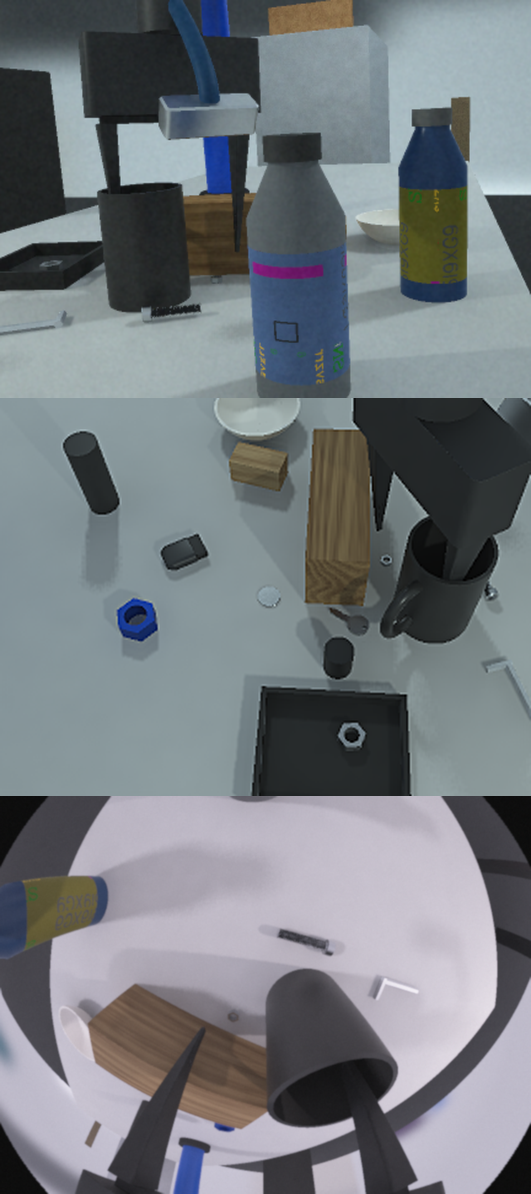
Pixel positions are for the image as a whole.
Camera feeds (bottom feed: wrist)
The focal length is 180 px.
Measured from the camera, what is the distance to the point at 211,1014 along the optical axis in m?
0.16

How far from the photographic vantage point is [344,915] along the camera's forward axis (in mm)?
124

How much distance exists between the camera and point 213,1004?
159 millimetres

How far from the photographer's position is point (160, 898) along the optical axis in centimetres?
11.5

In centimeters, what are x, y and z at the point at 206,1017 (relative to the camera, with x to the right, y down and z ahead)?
(-5.5, 2.1, 16.5)

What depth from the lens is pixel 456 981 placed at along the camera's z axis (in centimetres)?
14.8

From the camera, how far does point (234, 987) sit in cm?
15.1

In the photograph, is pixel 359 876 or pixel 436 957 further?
pixel 436 957

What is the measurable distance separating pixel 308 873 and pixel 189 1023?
0.16 meters

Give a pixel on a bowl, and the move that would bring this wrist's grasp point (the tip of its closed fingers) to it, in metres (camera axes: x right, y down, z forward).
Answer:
(76, 1028), offset (-0.289, 0.022, 0.030)

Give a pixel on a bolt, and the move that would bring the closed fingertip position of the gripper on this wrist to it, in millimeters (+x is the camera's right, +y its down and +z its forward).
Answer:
(308, 941), offset (29, -67, -13)

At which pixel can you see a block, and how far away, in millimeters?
(157, 1041), 117 millimeters

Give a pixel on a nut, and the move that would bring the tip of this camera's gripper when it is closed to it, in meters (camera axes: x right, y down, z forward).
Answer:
(232, 1018), offset (-0.031, -0.007, 0.024)

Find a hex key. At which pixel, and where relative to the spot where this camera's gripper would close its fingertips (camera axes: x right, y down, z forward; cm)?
(392, 983), offset (11.9, -3.9, 0.5)

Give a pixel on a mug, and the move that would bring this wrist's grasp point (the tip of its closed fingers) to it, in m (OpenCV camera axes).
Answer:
(314, 1043), offset (0.019, -0.009, -0.068)

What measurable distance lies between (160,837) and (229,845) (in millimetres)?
62

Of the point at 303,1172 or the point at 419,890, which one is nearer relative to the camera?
the point at 419,890

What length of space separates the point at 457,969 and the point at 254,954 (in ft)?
0.84

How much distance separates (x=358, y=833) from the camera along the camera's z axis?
0.09m

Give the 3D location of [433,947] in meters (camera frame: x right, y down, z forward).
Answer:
(0.178, -0.050, 0.131)

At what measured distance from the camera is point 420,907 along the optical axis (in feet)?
0.38

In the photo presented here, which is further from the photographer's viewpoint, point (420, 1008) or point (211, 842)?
point (420, 1008)

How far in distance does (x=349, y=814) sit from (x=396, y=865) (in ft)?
0.19
